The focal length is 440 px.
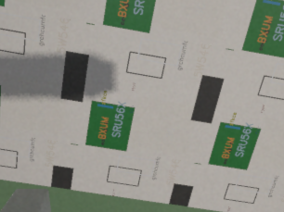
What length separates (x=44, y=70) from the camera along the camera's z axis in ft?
0.733

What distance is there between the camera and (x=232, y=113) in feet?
0.763

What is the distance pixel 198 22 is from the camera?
0.210 m

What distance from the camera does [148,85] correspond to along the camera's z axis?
8.90 inches

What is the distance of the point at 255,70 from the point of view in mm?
221

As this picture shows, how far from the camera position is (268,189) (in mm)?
255
